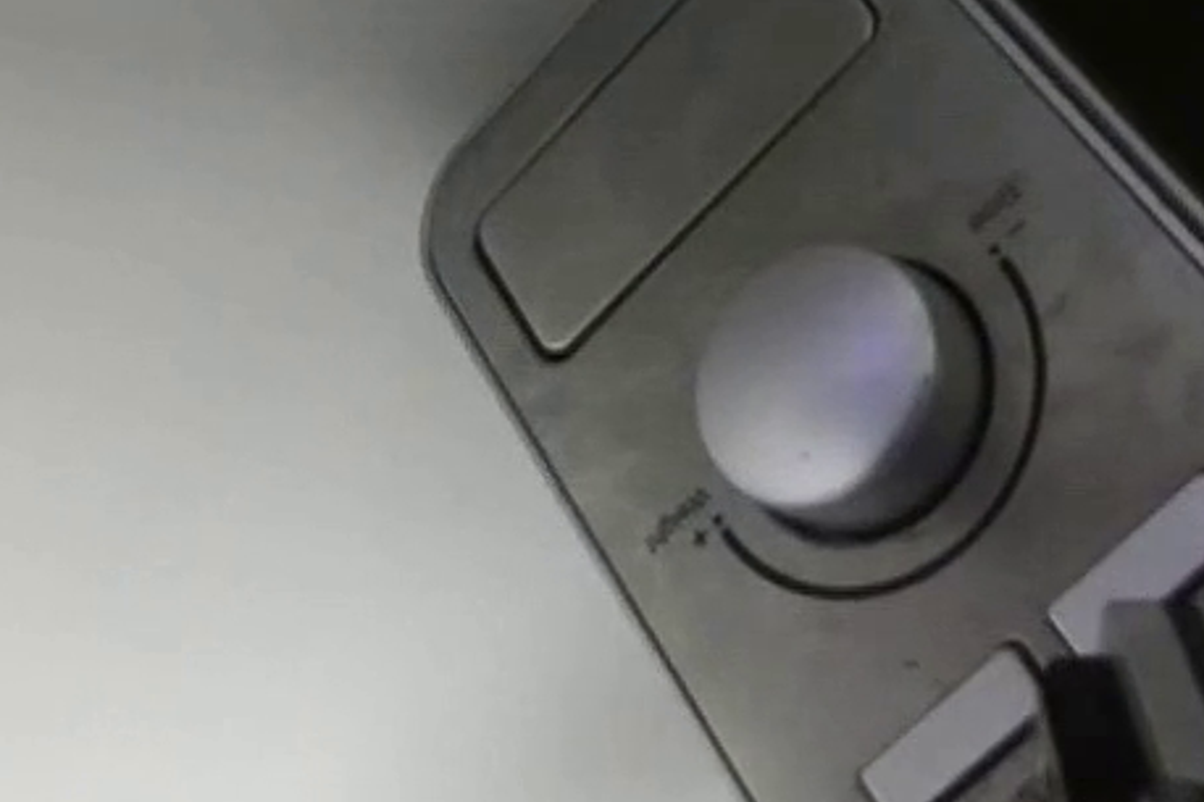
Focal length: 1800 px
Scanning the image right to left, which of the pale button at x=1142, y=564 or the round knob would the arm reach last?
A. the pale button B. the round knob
B
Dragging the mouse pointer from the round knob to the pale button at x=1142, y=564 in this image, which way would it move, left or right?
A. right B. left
A
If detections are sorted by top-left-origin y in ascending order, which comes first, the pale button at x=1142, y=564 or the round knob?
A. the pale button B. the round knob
B
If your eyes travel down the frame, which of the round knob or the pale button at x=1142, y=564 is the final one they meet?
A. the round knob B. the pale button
B
